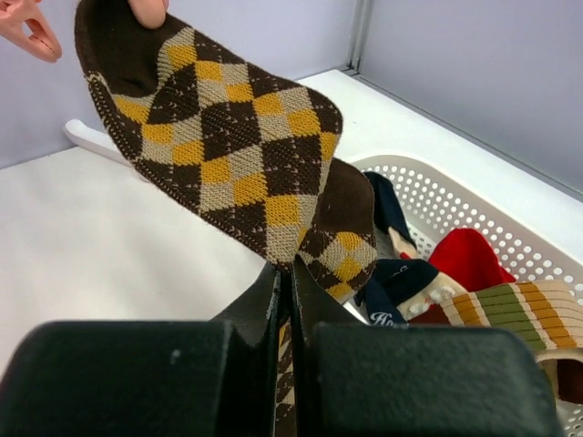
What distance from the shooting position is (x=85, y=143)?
56.8 centimetres

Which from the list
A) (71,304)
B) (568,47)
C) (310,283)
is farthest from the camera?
(568,47)

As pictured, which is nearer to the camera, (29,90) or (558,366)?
(558,366)

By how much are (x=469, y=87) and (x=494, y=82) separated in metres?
0.050

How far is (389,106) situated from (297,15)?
0.880 feet

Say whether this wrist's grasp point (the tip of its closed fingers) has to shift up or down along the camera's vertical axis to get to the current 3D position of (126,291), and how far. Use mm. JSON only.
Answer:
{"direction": "down", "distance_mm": 62}

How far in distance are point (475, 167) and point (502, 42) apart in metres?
0.253

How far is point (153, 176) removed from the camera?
0.130 meters

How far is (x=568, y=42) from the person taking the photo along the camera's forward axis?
58.0cm

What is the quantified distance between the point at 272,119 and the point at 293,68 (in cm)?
74.2

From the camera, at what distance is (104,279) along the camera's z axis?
408 mm

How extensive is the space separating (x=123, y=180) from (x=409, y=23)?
672 millimetres

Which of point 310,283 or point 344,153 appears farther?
point 344,153

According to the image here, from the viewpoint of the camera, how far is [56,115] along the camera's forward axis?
0.561 m

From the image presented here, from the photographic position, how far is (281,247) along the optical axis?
0.413 ft

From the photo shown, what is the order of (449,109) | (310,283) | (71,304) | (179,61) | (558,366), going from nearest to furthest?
(310,283), (179,61), (558,366), (71,304), (449,109)

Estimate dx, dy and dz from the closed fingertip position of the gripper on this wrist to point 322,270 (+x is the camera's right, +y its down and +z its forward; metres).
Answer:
(0.016, 0.003, 0.002)

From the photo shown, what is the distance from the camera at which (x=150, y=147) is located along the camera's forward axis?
133 millimetres

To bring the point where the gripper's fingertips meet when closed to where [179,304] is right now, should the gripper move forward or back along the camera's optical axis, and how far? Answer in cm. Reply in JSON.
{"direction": "forward", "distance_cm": 24.3}

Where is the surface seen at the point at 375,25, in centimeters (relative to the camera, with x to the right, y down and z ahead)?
(19.7, -46.0, 83.9)

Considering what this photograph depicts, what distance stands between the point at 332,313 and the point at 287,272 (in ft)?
0.125

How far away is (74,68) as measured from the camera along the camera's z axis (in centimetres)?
54.1

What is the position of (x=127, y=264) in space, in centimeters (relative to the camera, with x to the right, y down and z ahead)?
(-19.7, 5.3, 42.4)

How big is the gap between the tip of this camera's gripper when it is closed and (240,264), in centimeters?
29.4

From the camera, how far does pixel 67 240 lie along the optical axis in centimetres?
44.4

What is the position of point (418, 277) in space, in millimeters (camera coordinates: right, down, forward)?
(128, 58, 361)
